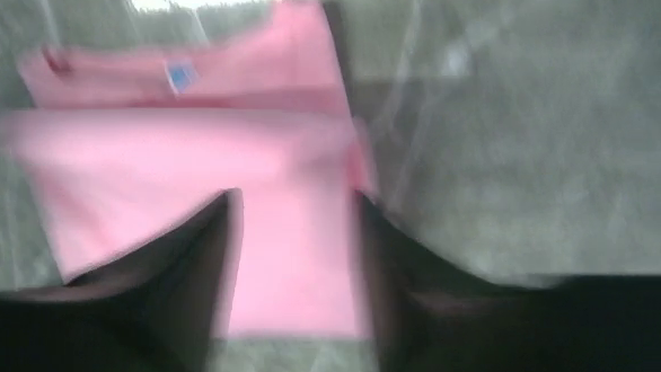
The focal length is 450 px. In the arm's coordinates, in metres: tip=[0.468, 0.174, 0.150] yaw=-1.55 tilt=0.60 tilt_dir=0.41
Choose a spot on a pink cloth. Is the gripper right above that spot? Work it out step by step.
Pink cloth: pixel (121, 152)
Going straight down, the gripper lands at: (358, 108)
Offset right in the picture ≈ -0.137 m
Offset up in the picture ≈ -0.025 m
Picture right, in the arm's axes = (cos(yaw), sin(yaw)) = (cos(-1.55), sin(-1.55)) = (0.021, -1.000)
Picture up, in the arm's axes = (-sin(yaw), cos(yaw)) = (1.000, 0.021)
Move = offset right * picture right + offset up * picture up = -0.137 * (0.021, -1.000) + (-0.025) * (1.000, 0.021) = (-0.028, 0.136) m
New position = tip + move = (0.468, 0.174) + (-0.028, 0.136) = (0.440, 0.310) m
Length of the move = sqrt((-0.028)^2 + 0.136^2) = 0.139 m
Lined up (within 0.02 m)? 0.139 >= 0.02, so no
